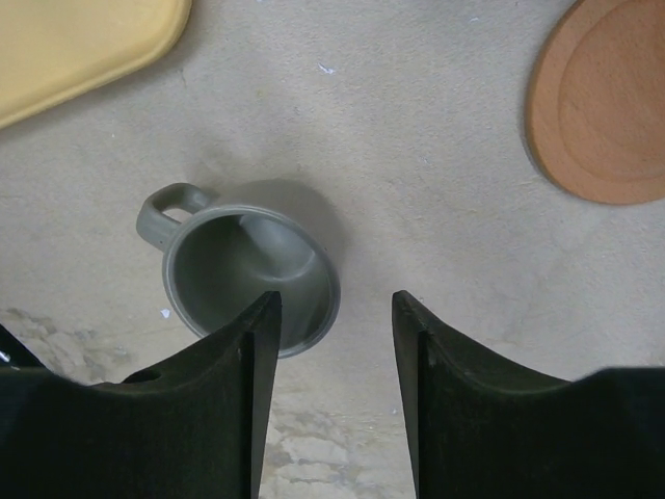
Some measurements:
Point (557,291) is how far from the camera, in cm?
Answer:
The depth is 20.1 cm.
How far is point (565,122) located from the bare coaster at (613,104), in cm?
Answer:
About 1.8 cm apart.
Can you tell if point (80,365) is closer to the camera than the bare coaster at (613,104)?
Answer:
No
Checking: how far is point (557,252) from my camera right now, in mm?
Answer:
Roughly 192 mm.
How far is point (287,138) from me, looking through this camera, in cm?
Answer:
Somewhere near 17.8 cm.
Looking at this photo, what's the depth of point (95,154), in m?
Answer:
It's 0.188 m away.
